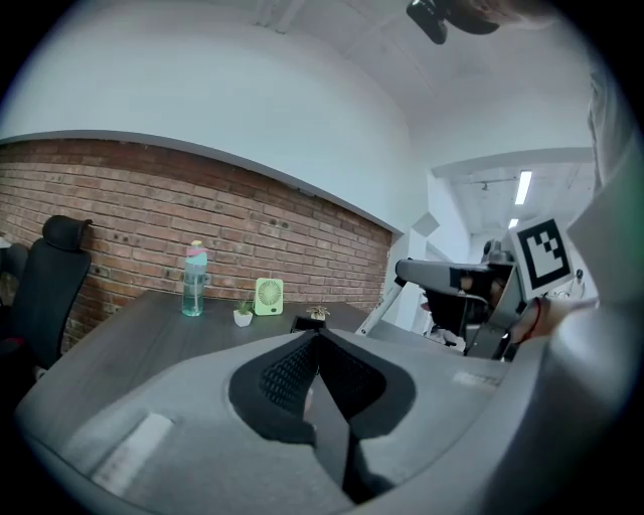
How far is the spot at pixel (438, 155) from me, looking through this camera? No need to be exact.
about 118 cm

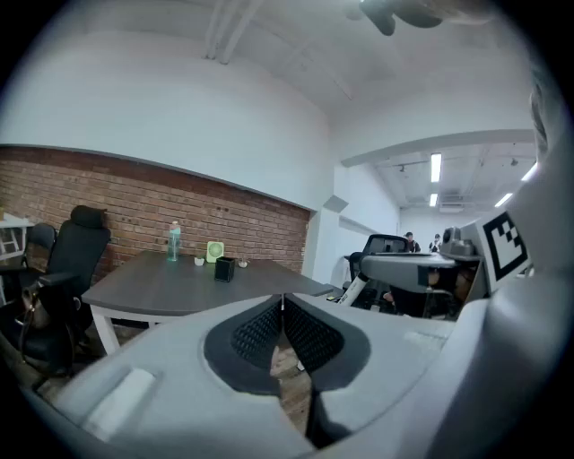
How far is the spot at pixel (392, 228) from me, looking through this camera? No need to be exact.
about 404 cm

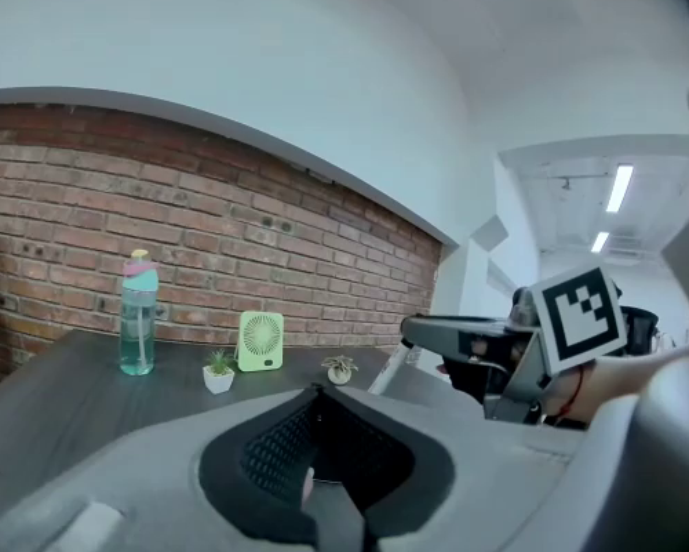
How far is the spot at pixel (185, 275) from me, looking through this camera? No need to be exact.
about 53 cm

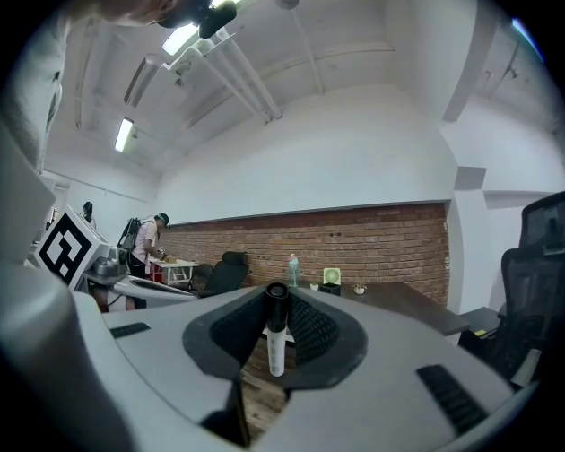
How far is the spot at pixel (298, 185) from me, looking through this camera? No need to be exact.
about 131 cm

